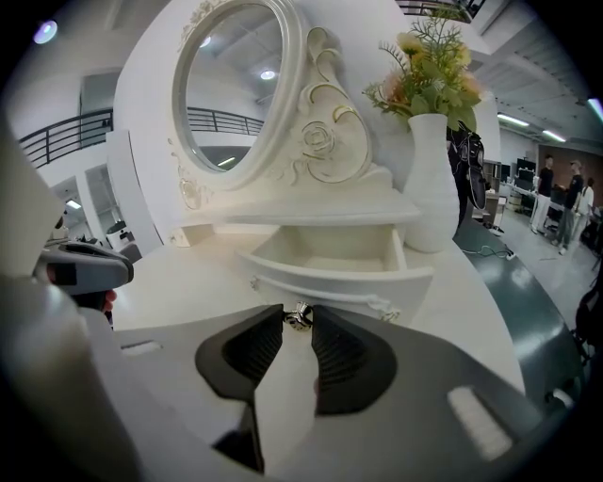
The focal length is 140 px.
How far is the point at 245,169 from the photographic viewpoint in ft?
1.063

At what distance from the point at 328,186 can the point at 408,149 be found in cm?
17.7

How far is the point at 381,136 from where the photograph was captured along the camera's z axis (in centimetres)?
22.1

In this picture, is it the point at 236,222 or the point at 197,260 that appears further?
the point at 197,260

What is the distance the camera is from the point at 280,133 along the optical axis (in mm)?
247

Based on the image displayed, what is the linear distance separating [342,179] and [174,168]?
26.87 inches

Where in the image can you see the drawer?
(330, 253)

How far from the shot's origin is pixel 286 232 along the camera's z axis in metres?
0.213

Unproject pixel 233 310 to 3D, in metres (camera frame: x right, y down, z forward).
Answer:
(-0.097, 0.106, 0.182)

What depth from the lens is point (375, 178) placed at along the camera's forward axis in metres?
0.234

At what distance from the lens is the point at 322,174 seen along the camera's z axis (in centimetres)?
26.5

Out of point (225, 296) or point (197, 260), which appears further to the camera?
point (197, 260)

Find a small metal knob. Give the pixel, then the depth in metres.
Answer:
(300, 316), 0.100 metres

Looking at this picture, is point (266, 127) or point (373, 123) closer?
point (373, 123)

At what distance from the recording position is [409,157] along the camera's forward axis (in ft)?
0.701

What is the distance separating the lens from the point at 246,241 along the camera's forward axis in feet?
1.221

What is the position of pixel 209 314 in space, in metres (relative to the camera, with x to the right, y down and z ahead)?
(-0.137, 0.118, 0.179)

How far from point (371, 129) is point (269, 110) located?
20.6 centimetres

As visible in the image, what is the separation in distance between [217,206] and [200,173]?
4.99 inches
